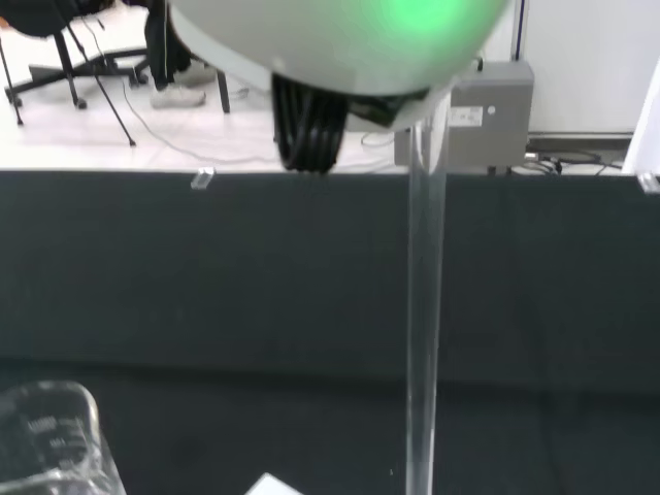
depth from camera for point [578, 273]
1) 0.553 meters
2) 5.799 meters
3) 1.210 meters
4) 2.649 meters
1

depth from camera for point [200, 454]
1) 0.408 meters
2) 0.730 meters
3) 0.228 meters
1

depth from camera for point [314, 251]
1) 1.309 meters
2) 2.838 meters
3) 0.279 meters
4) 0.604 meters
4

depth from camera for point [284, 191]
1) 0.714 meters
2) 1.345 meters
1

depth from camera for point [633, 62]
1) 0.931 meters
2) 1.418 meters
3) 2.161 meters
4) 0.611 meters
3

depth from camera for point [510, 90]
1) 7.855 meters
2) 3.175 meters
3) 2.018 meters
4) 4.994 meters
3

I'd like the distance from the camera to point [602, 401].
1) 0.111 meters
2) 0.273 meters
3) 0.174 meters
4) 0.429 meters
4

